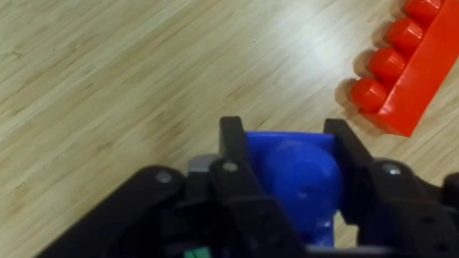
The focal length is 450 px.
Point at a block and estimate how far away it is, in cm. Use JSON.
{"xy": [427, 37], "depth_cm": 38.6}
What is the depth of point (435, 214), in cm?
9.9
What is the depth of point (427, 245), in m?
0.089
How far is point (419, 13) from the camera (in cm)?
39.7
